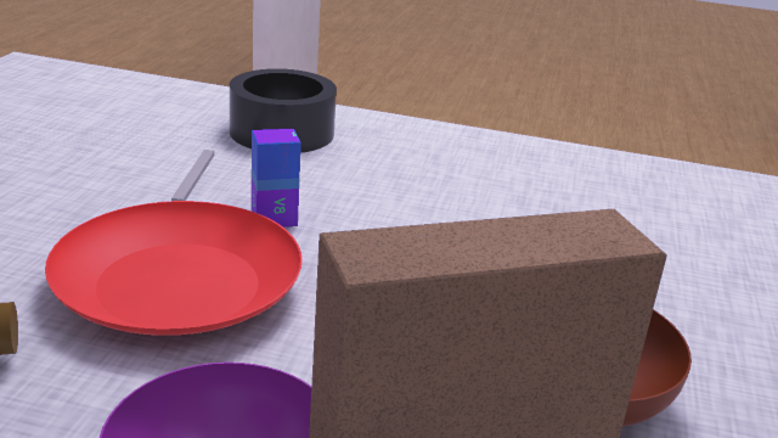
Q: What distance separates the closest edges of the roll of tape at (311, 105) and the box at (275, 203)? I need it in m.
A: 0.115 m
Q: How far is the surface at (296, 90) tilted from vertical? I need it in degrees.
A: 0°
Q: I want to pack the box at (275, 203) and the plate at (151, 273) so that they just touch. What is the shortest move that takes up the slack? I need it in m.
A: 0.013 m
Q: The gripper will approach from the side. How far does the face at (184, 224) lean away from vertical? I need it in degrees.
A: 59°
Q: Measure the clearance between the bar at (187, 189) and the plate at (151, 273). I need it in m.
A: 0.041 m
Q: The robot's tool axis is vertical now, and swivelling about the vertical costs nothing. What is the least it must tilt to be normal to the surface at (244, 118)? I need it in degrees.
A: 90°
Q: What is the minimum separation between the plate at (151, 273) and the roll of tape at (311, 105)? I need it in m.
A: 0.154 m
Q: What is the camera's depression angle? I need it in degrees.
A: 28°
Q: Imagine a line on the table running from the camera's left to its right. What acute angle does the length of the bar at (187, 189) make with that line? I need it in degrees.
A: 86°
